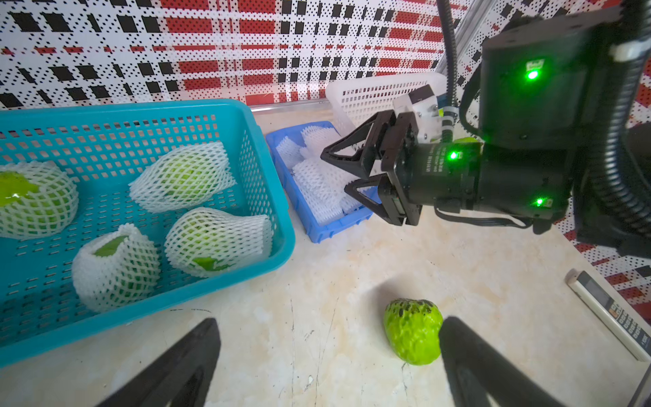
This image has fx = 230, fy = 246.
Of the two, the point at 309,384 and the point at 372,39, which one is farther back?
A) the point at 309,384
B) the point at 372,39
Answer: B
Say the depth of the point at 150,161.
A) 0.631 metres
B) 1.149 metres
C) 0.346 metres
Answer: C
Report the point-to-point distance between the point at 309,384 and the point at 372,39.
A) 0.657 metres
B) 0.327 metres
Answer: A
Which sits further from the lens, the point at 204,239 or the point at 465,232?
A) the point at 204,239
B) the point at 465,232
Answer: B
